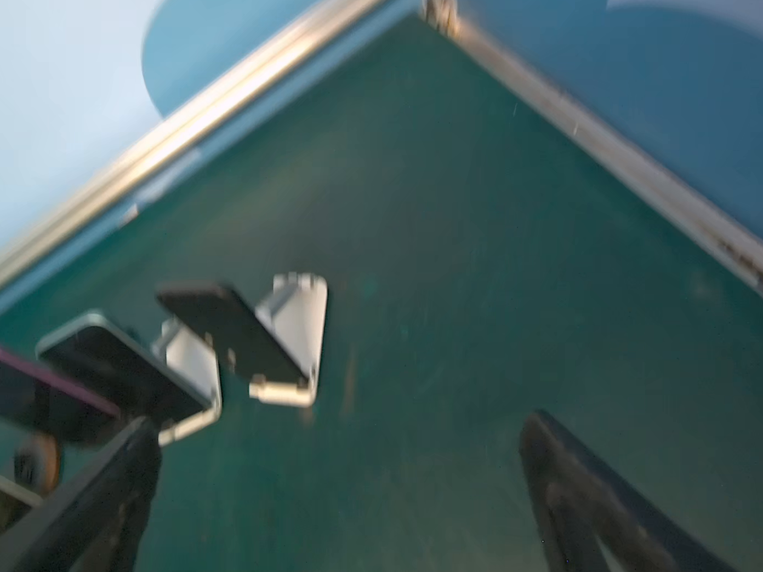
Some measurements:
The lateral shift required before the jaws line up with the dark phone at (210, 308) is 90 mm to the left.
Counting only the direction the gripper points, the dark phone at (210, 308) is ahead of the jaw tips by 163 mm.
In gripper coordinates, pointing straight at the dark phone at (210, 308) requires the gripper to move down.
